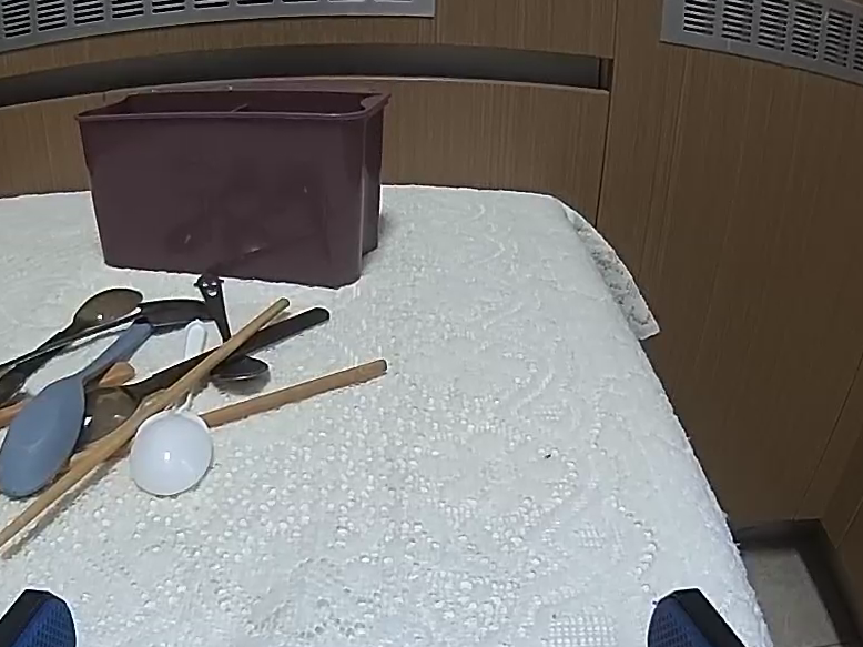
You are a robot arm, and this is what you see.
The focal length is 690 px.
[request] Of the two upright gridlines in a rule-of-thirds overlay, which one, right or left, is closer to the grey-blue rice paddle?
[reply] left
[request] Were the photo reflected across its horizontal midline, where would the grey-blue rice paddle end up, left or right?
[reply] left
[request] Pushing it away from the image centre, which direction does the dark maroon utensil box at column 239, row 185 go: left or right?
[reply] left
